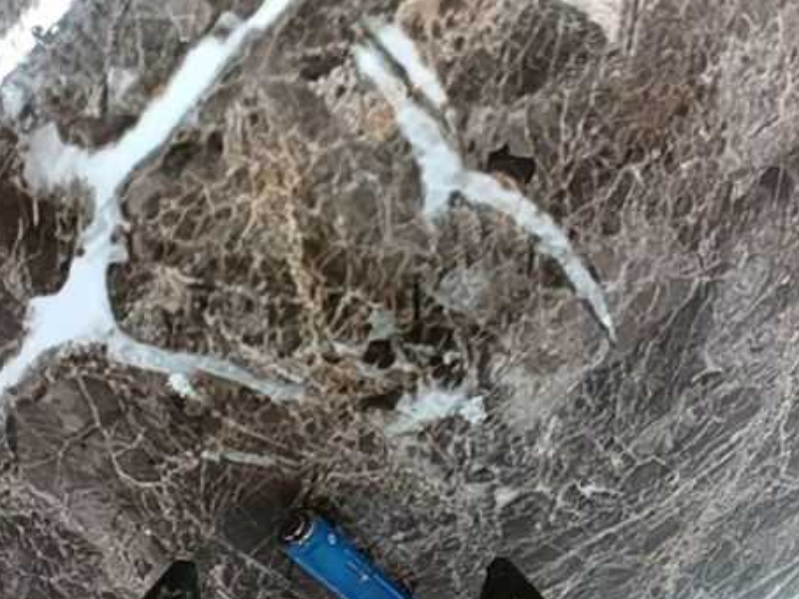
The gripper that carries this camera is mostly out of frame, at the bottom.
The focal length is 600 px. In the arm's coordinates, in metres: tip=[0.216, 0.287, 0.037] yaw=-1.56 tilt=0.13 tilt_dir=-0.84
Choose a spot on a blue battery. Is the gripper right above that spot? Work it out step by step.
Blue battery: at (314, 545)
Where the gripper would land: (331, 515)
Gap right in the picture ~ -0.004 m
Gap up in the picture ~ -0.004 m
Picture right, in the arm's axes = (cos(yaw), sin(yaw)) = (cos(-1.56), sin(-1.56)) = (0.011, -1.000)
Picture up, in the arm's axes = (-sin(yaw), cos(yaw)) = (1.000, 0.011)
Move = gap right * picture right + gap up * picture up = -0.004 * (0.011, -1.000) + (-0.004) * (1.000, 0.011) = (-0.004, 0.004) m
Target = tip + move = (0.216, 0.287) + (-0.004, 0.004) = (0.212, 0.291) m
Length of the move = sqrt((-0.004)**2 + 0.004**2) = 0.006 m
Lined up (within 0.02 m)? 0.006 < 0.02, so yes
